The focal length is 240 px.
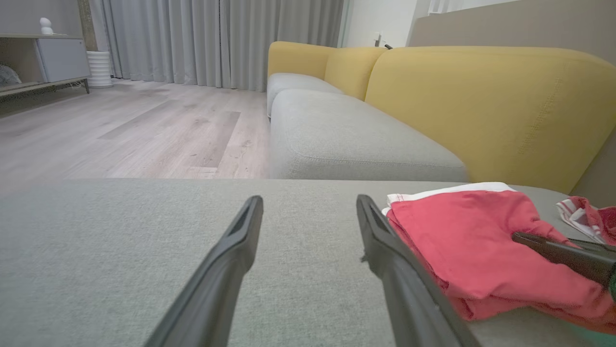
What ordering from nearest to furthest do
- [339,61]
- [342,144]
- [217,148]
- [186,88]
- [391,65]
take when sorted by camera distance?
[342,144] < [391,65] < [217,148] < [339,61] < [186,88]

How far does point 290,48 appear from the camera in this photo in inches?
100.98

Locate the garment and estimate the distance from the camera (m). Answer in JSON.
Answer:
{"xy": [471, 236], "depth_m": 0.218}

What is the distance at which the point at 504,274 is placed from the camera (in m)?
0.177

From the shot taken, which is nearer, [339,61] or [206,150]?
[206,150]

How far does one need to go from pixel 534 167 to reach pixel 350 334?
74.8 centimetres

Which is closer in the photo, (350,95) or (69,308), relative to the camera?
(69,308)

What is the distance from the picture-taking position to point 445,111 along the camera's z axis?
2.773ft

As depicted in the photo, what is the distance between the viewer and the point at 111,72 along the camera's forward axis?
2.930 metres

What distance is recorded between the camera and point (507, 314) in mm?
190

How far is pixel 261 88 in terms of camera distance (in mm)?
3367

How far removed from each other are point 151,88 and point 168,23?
901 mm

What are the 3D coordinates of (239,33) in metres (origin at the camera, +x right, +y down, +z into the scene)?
(-0.887, -1.950, 3.006)

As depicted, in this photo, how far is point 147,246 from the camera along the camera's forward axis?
0.705 ft

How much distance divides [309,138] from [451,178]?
0.417 metres

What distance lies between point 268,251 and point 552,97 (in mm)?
760

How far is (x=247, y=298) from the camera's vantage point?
180 millimetres

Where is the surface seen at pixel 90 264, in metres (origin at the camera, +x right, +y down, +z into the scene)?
(-0.184, 0.068, 0.191)
